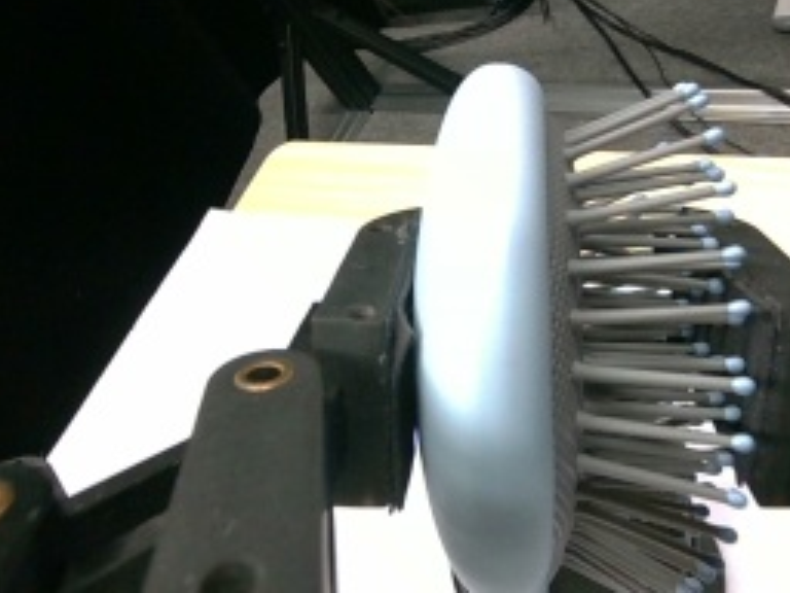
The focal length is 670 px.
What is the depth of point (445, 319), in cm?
7.4
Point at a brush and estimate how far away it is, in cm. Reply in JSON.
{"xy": [587, 387], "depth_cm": 8.9}
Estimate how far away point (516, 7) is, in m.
1.650
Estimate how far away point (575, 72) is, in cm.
147.9
